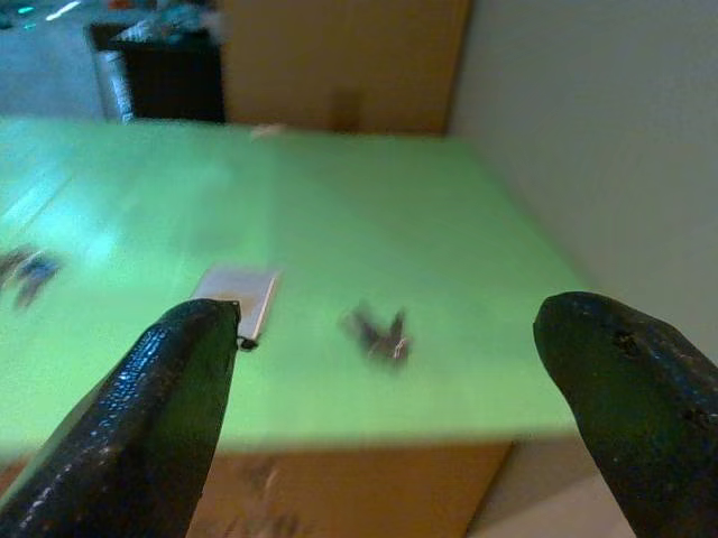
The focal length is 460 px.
(1) Tell me the distance from the viewpoint to pixel (x=616, y=306). Report lengths in centimetres.
Solution: 8.3
(2) Estimate the real-world distance between pixel (x=592, y=442) and pixel (x=306, y=296). Report lengths in centimetres.
Solution: 24.9
(3) what is distance of pixel (x=592, y=442) to the camera
Report lengths in centimetres.
Solution: 8.5
(4) depth from camera for pixel (x=86, y=333)
Report lengths in centimetres.
Solution: 27.4
(5) Tell me how far into the scene pixel (x=91, y=295) sits, measured from the camera. Report lengths in centimetres.
Solution: 30.4
(6) In this picture, how far from the camera is pixel (x=306, y=296)? Report lengths in centimetres.
Solution: 32.0
(7) I'd like to know the distance between pixel (x=656, y=509) and pixel (x=616, y=306). Report lengths in centimetres.
Solution: 3.2
(8) From where this photo was taken, how far away is pixel (x=656, y=509)? Report lengths in centimetres.
Solution: 6.9
